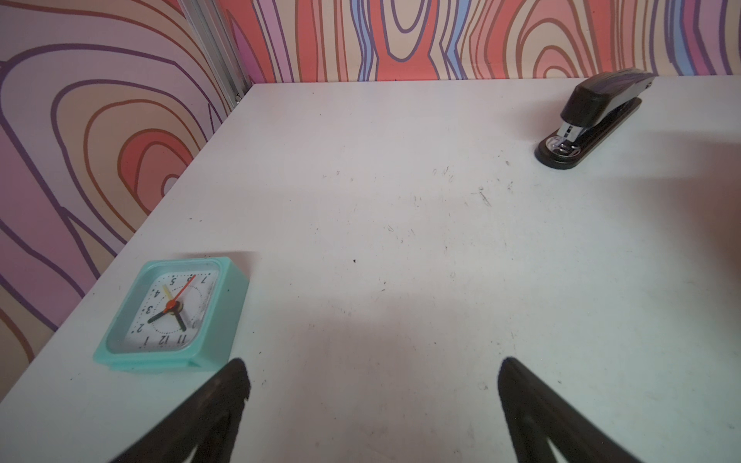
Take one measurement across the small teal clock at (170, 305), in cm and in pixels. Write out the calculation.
Physical size ≈ 6.4 cm
Edge pixels: (170, 260), (170, 369)
Size in pixels = 369 - 260 = 109 px
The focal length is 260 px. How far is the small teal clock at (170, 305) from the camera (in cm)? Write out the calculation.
Depth = focal length × physical size / size in pixels = 260 × 6.4 / 109 = 15.3 cm
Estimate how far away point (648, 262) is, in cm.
17.7
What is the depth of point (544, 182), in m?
0.230
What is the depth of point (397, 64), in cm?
38.6
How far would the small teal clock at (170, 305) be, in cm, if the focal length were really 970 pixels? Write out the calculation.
Depth = focal length × physical size / size in pixels = 970 × 6.4 / 109 = 57.0 cm
